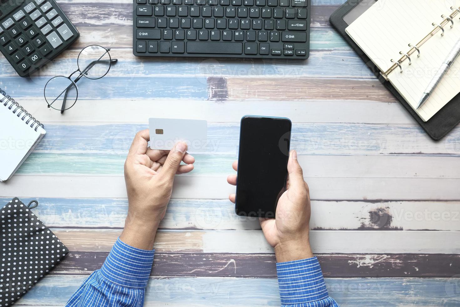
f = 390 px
[request] What's the distance to the eyeglasses from the camera position (centimeters)? No need to be exact. Write numbers in words.
[reply] sixty-three centimetres
[request] Let me know the length of the white credit card. I need it in centimeters. No need to be exact. Write numbers in words.
[reply] nine centimetres
[request] Next, the distance between the white credit card at (178, 133) and the smartphone at (262, 164). I need it in centimeters. No need to be exact. Write numbers in words.
[reply] fourteen centimetres
[request] Please estimate the real-world length of the smartphone, taking its longest visible dimension. I need it in centimeters. No need to be exact. Write numbers in words.
[reply] fifteen centimetres
[request] Width across the round eyeglass lens at (94, 61), please. I need it in centimeters. No need to be exact. Write numbers in words.
[reply] five centimetres
